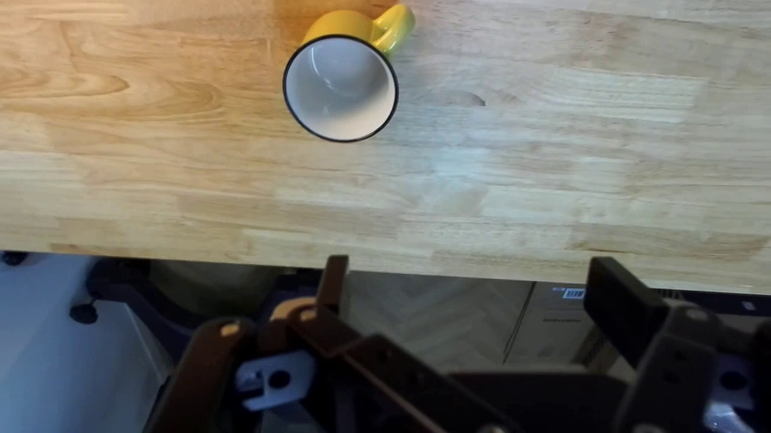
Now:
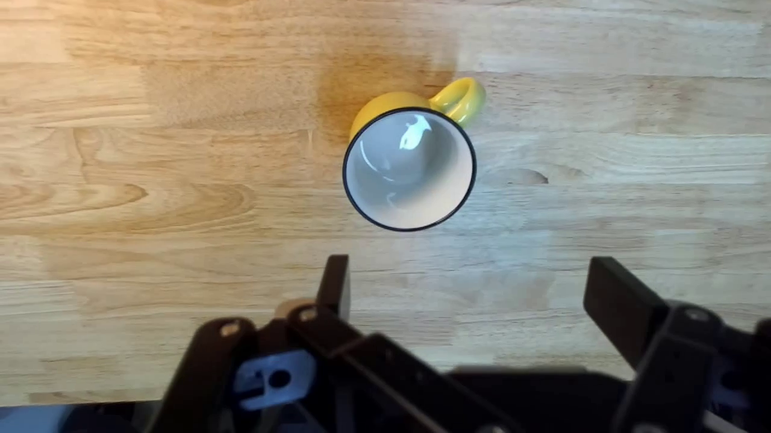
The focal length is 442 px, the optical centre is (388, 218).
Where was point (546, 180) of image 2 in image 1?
[483, 103]
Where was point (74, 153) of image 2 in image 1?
[62, 43]
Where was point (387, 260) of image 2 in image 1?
[340, 162]
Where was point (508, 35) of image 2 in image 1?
out of view
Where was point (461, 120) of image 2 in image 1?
[391, 47]
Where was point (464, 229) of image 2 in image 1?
[408, 141]
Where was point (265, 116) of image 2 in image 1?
[227, 24]
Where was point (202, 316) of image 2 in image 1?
[184, 194]
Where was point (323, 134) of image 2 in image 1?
[280, 44]
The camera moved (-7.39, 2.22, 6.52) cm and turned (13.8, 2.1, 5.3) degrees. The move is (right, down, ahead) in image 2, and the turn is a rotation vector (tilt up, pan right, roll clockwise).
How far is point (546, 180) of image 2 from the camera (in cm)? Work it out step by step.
In image 1: (483, 103)
Lens distortion: small
Without the rotation = (483, 103) rotated by (-13.8, -2.1, -5.3) degrees = (457, 205)
Parallax in x = 457 − 546 = -89 px
Pixels from centre = 457 − 388 = 69 px
Depth = (focal length × move right − pixels from centre × move ahead) / parallax = (442 × (-7.39) − 69 × 6.52) / (-89) = (-3266.38 − 449.88) / (-89) = -3716.26 / (-89) = 41.8 cm
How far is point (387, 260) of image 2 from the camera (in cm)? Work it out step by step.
In image 1: (340, 162)
Lens distortion: small
Without the rotation = (340, 162) rotated by (-13.8, -2.1, -5.3) degrees = (323, 274)
Parallax in x = 323 − 387 = -64 px
Pixels from centre = 323 − 388 = -65 px
Depth = (focal length × move right − pixels from centre × move ahead) / parallax = (442 × (-7.39) − (-65) × 6.52) / (-64) = (-3266.38 − (-423.8)) / (-64) = -2842.58 / (-64) = 44.4 cm
